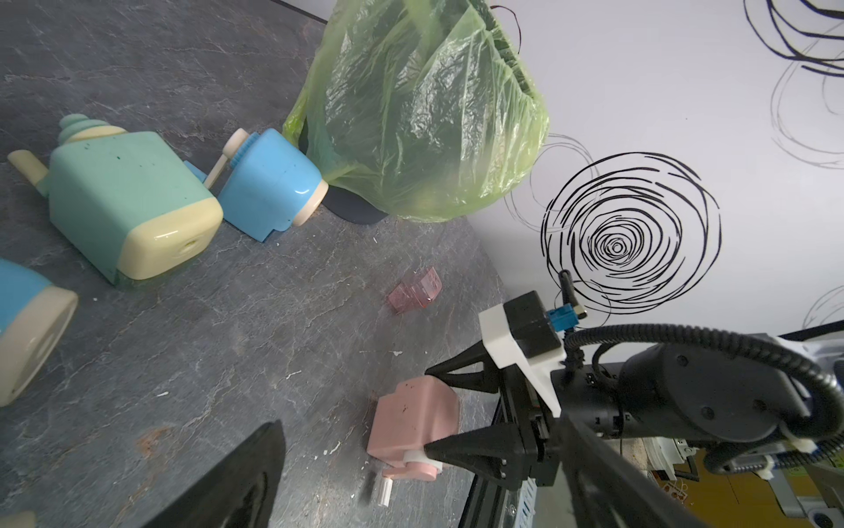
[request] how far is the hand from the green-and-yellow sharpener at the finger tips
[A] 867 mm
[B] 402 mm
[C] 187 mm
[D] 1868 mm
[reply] C
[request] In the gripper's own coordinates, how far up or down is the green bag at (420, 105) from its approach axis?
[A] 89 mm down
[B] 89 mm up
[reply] B
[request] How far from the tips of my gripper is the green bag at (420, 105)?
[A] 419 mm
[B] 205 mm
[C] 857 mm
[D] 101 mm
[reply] B
